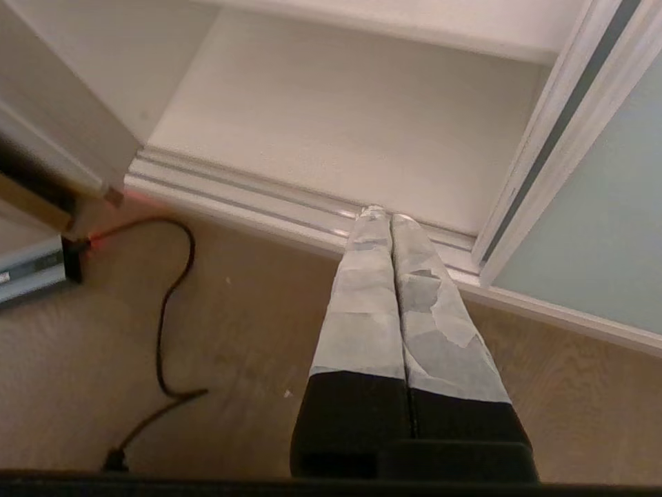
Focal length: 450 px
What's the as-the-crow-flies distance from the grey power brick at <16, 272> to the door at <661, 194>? Measured in 3D, the distance from the grey power brick at <16, 272> to the door at <661, 194> is 44.4in.
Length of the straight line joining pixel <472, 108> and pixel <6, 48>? A string stretched from pixel <472, 108> to pixel <6, 48> would measure 32.5in.
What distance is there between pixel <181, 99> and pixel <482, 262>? The straight-line distance between pixel <181, 99> and pixel <482, 262> is 29.7in.
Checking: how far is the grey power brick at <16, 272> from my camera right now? The camera sees the grey power brick at <16, 272> at a depth of 37.8in.
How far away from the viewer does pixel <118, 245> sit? Pixel <118, 245> is at a depth of 39.6in.
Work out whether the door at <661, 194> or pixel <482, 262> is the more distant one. Of the door at <661, 194> and pixel <482, 262>, the one with the larger depth is pixel <482, 262>.
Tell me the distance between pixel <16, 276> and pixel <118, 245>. Going straight from pixel <16, 276> to pixel <118, 245> covers 8.2in.
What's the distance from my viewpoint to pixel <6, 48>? The z-distance from the camera to pixel <6, 48> is 26.7in.
